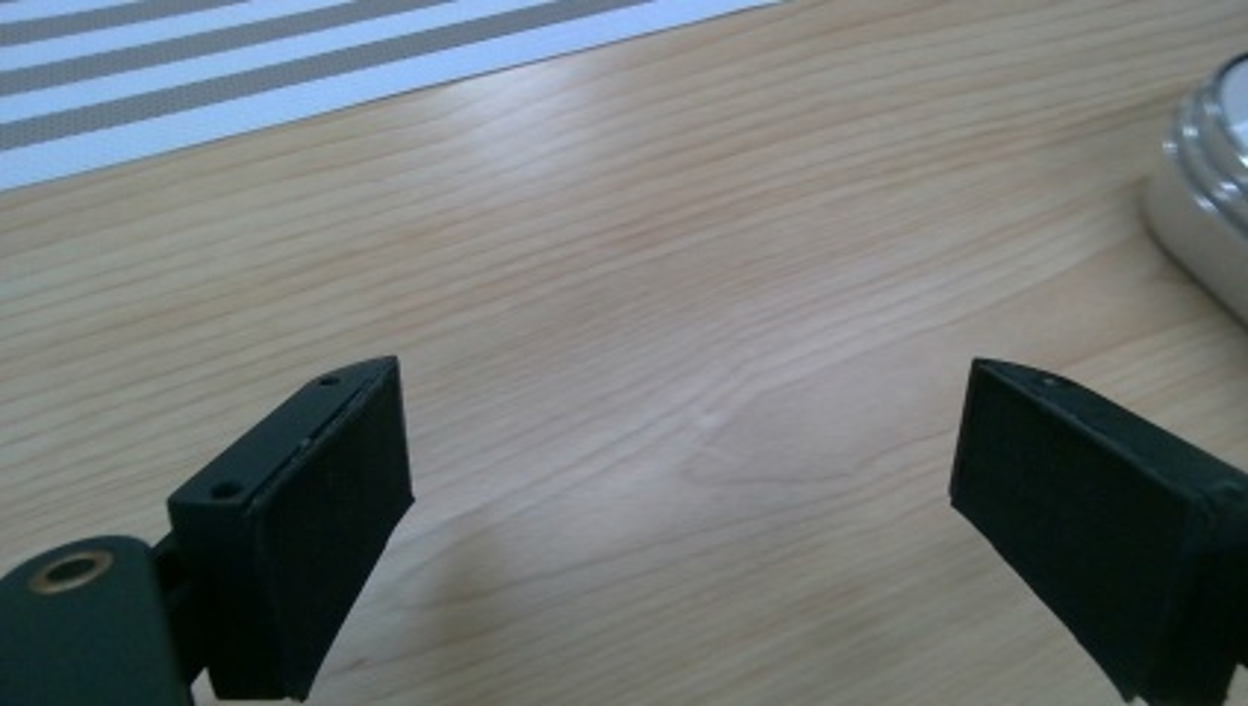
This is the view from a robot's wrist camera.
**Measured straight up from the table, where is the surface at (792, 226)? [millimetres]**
About 0 millimeters.

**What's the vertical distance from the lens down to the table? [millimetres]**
About 123 millimeters.

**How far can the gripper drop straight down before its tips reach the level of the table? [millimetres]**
About 21 millimeters.

